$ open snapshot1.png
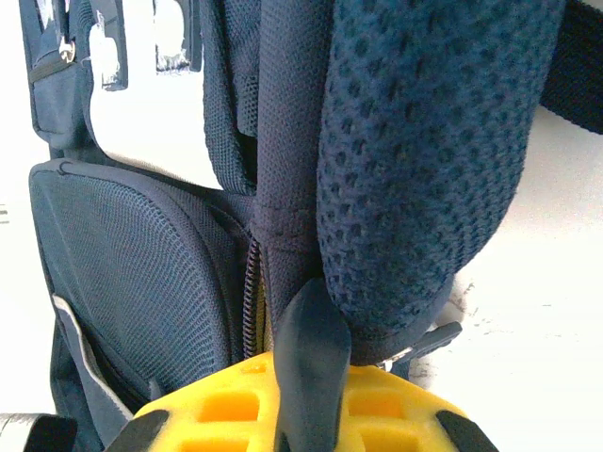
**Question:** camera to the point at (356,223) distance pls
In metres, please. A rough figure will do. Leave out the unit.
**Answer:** 0.06

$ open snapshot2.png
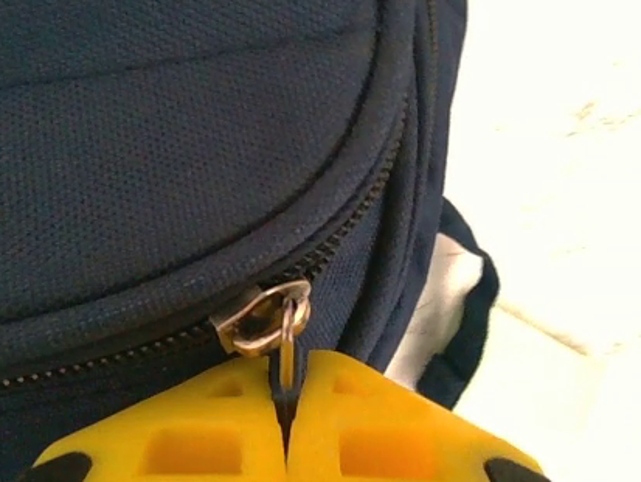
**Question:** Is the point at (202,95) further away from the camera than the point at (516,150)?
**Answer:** No.

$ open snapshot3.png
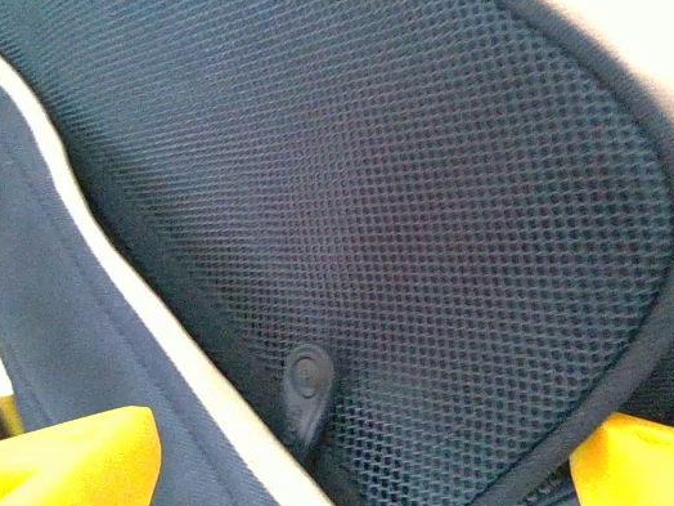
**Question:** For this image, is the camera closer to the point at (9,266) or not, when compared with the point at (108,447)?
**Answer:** No.

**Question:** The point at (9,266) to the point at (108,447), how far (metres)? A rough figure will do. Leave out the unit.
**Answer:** 0.14

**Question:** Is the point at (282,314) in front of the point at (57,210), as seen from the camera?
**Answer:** Yes.

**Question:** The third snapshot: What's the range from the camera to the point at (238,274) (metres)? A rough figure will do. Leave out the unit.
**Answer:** 0.13

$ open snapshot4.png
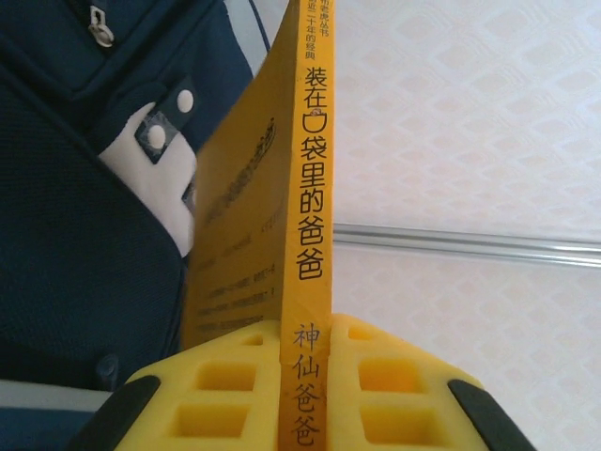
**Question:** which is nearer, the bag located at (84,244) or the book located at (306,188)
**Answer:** book

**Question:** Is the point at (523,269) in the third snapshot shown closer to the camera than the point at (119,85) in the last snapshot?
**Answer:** Yes.

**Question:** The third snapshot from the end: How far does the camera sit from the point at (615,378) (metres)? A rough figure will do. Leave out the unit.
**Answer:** 0.29

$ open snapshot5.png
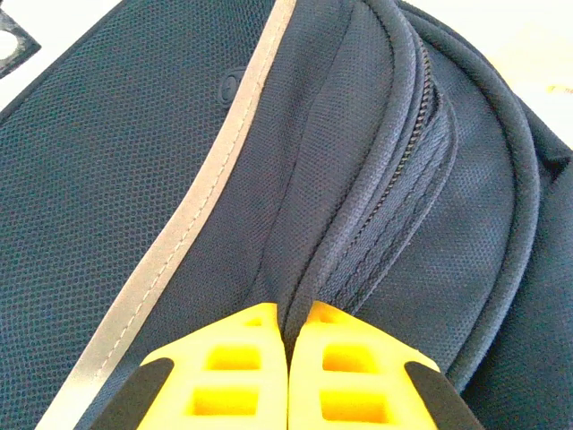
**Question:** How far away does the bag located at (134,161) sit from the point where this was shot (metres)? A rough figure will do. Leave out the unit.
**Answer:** 0.12

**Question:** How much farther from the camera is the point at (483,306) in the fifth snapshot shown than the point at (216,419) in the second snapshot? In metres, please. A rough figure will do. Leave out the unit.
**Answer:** 0.03

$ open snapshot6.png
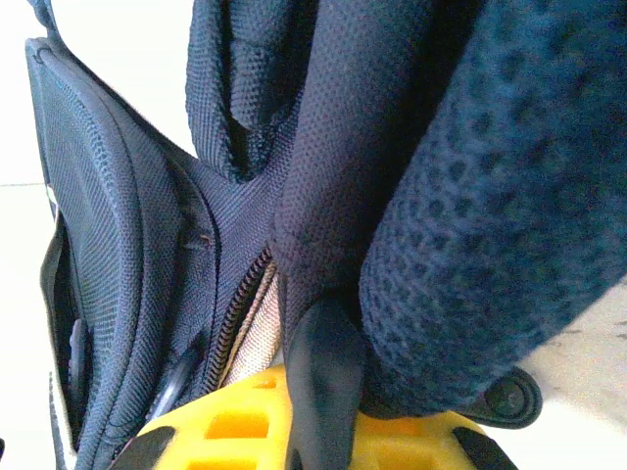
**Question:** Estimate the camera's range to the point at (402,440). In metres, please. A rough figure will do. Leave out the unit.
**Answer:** 0.06

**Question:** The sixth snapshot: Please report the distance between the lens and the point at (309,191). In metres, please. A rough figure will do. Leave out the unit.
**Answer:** 0.07

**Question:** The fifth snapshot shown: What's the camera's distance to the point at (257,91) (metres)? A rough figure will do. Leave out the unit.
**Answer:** 0.12

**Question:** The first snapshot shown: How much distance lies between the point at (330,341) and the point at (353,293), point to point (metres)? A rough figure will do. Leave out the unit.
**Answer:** 0.01

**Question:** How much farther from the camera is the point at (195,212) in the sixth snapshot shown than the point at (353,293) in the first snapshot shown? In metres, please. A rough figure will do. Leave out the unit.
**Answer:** 0.06

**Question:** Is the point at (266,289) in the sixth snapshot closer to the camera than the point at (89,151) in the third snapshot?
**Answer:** Yes.

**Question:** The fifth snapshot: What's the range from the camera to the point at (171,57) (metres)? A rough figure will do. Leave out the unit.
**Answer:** 0.13

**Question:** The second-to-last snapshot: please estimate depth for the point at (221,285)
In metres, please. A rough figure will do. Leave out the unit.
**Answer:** 0.11

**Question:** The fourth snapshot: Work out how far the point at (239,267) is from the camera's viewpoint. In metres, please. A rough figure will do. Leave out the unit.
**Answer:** 0.14

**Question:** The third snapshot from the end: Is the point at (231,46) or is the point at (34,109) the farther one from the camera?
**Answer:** point at (231,46)

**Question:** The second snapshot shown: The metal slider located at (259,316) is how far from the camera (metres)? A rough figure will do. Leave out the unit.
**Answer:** 0.09

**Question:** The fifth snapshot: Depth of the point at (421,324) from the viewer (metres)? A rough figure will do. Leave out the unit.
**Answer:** 0.10

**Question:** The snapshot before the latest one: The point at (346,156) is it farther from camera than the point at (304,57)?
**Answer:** No.

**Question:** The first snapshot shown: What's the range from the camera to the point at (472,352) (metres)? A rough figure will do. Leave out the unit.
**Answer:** 0.13

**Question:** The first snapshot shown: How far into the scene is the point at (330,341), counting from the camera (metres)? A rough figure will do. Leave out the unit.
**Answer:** 0.07

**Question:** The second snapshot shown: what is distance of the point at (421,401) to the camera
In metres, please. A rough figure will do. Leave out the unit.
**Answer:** 0.08

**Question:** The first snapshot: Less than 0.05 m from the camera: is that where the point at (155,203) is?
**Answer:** No.

